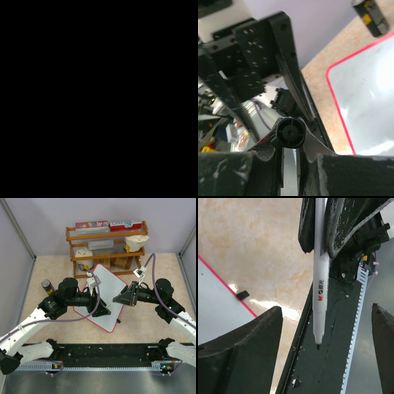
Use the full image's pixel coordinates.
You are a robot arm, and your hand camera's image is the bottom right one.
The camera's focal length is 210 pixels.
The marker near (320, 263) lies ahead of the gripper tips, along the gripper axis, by 10 mm.
